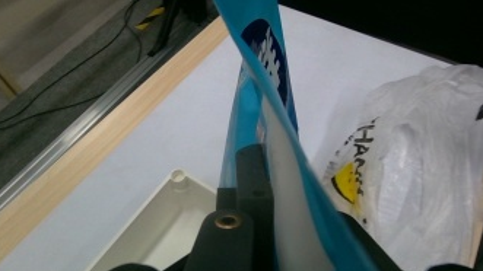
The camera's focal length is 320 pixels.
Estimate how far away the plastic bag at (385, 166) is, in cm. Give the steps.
Actual size ≈ 19.6 cm
Edge pixels: (330, 162), (470, 173)
Size in the image = sqrt((470 - 330)^2 + (173 - 162)^2) = 140 px
Distance from the camera = focal length * actual size / size in the image = 320 * 19.6 / 140 = 44.8 cm
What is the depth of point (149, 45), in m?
1.629
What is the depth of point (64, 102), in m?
1.413
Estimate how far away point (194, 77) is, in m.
0.582
